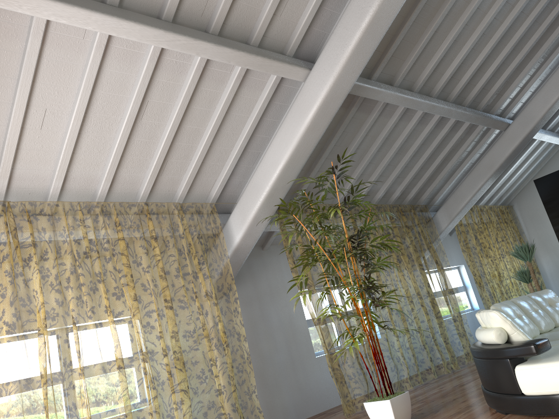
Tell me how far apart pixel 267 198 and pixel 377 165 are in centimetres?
239

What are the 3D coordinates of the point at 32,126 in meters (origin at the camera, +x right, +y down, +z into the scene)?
(-1.92, -0.65, 3.85)

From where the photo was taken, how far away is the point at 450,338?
11375 millimetres

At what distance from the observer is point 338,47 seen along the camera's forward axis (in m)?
4.32

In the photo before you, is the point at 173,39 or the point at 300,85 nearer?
the point at 173,39

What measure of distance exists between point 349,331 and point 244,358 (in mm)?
5329

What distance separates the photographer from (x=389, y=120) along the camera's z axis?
6296mm

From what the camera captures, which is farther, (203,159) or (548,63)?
(548,63)

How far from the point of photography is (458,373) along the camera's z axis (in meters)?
6.76

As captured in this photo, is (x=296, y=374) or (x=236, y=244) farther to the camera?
(x=296, y=374)

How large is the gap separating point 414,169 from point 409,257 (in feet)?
15.5

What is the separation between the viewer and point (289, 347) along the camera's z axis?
6493 mm

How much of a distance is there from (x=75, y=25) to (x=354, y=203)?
9.20 feet

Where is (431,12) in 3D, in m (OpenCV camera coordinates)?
(1.63, -2.10, 5.30)

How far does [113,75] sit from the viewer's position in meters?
3.91

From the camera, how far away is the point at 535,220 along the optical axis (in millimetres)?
10362

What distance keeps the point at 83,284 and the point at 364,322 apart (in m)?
7.90

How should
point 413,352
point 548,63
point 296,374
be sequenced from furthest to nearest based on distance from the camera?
point 413,352, point 548,63, point 296,374

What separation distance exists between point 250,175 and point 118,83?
2.02 m

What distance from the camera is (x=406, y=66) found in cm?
563

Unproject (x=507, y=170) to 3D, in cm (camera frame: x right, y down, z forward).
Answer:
(433, -75, 943)

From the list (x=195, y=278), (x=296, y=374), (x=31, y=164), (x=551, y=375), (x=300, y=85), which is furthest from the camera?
(x=195, y=278)

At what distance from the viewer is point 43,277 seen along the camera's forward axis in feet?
34.8
